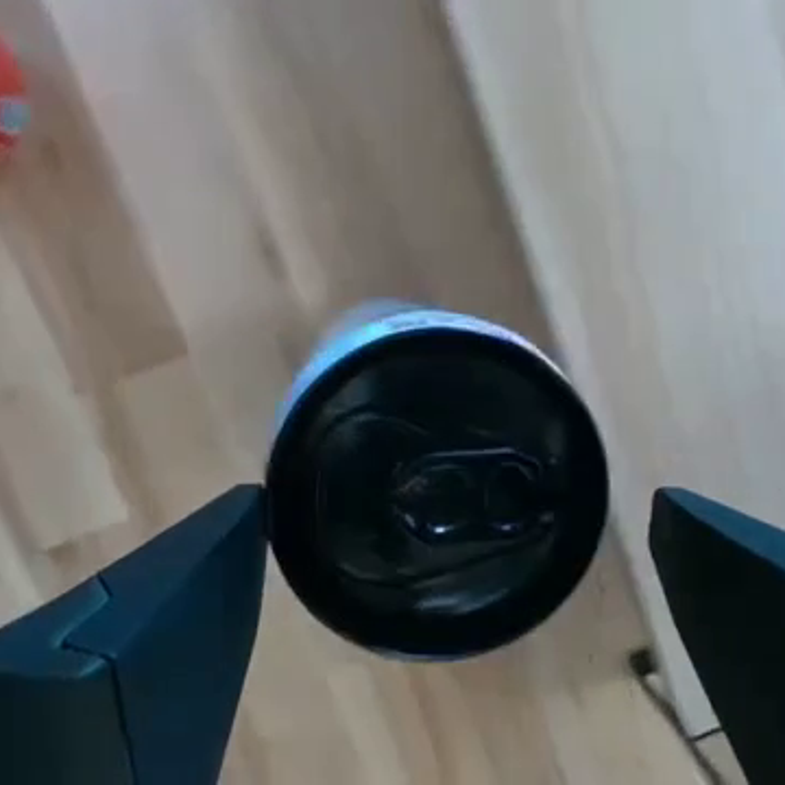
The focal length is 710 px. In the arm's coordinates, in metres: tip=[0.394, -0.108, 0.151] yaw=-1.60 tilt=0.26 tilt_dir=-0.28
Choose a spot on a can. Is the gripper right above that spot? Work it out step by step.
Can: at (437, 478)
Where the gripper would land: (474, 508)
Offset right in the picture ≈ -0.006 m
Offset up in the picture ≈ 0.006 m
Picture right, in the arm's axes = (cos(yaw), sin(yaw)) = (cos(-1.60), sin(-1.60)) = (-0.029, -1.000)
Picture up, in the arm's axes = (-sin(yaw), cos(yaw)) = (1.000, -0.029)
Move = offset right * picture right + offset up * picture up = -0.006 * (-0.029, -1.000) + 0.006 * (1.000, -0.029) = (0.006, 0.006) m
Target = tip + move = (0.394, -0.108) + (0.006, 0.006) = (0.400, -0.102) m
Distance to move = sqrt(0.006^2 + 0.006^2) = 0.008 m
Lined up (within 0.02 m)? 0.008 < 0.02, so yes
